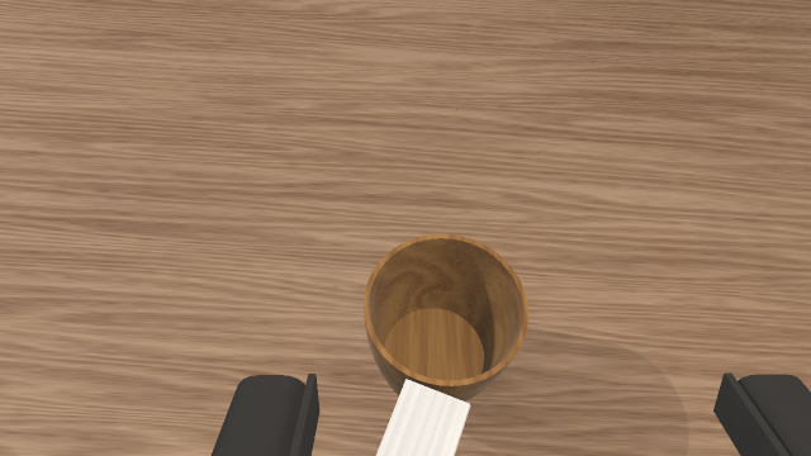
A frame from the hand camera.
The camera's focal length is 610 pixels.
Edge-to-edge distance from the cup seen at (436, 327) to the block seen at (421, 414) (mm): 5
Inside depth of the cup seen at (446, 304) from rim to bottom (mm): 60
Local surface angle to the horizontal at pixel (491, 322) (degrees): 81
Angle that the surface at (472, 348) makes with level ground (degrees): 0
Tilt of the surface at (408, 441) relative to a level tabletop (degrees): 0
